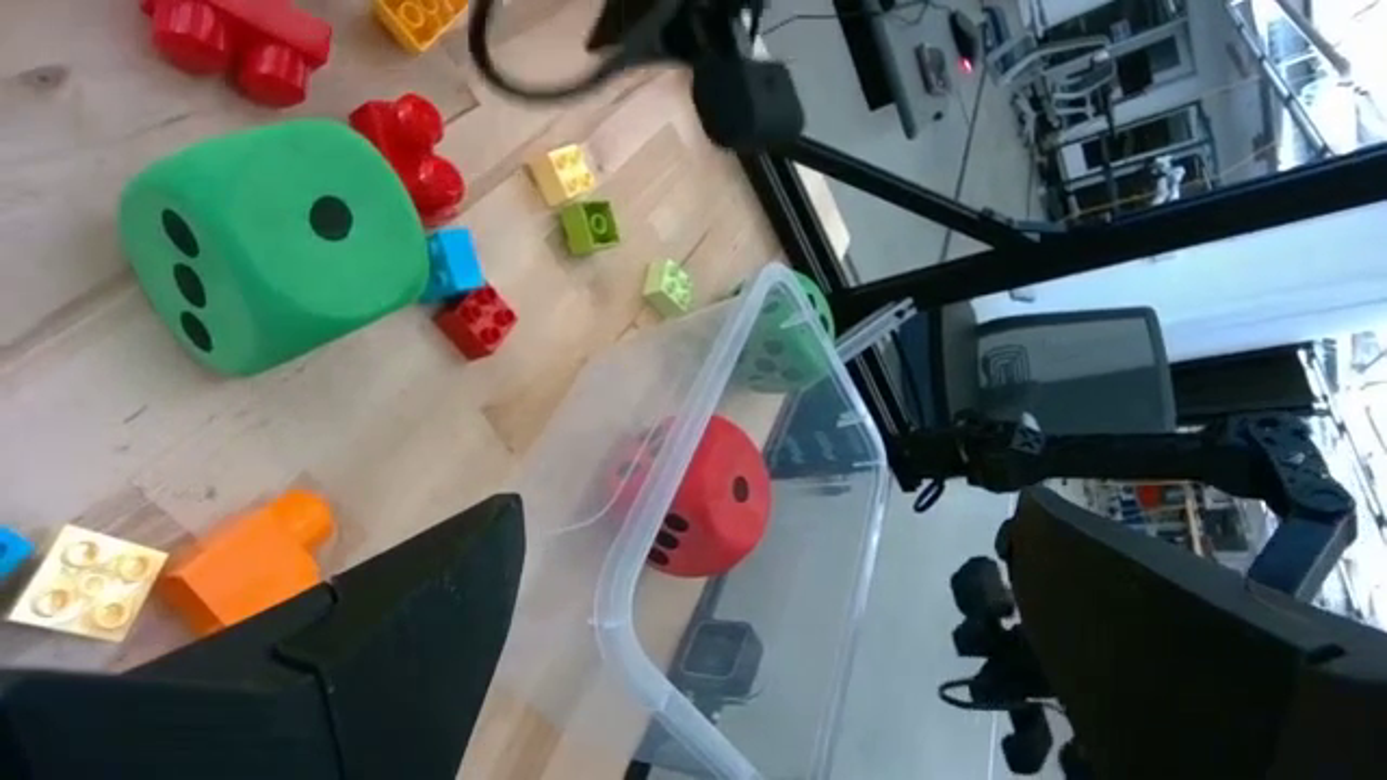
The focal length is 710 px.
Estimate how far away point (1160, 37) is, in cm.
458.2
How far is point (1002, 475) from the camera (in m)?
0.80
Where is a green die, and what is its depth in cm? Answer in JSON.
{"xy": [271, 230], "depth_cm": 24.2}
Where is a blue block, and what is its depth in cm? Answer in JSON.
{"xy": [456, 269], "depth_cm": 36.1}
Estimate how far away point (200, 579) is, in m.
0.25
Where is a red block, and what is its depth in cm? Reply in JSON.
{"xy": [397, 122], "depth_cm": 34.8}
